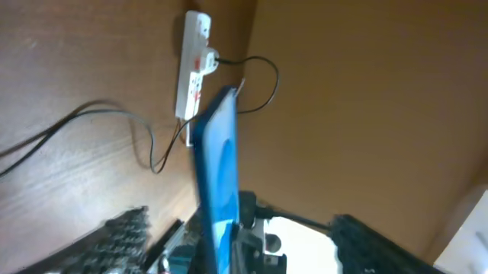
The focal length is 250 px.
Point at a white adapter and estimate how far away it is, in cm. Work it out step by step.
Location: (199, 64)
Edges: (192, 117), (204, 14)
Size in pixels = √((204 − 192)² + (117 − 14)²) = 104 px
Actual size ≈ 20.4 cm
Depth = focal length × actual size / size in pixels = 250 × 20.4 / 104 = 49.0 cm
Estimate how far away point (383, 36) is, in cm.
68.6
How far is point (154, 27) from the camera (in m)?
0.377
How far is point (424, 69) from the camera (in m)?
0.675
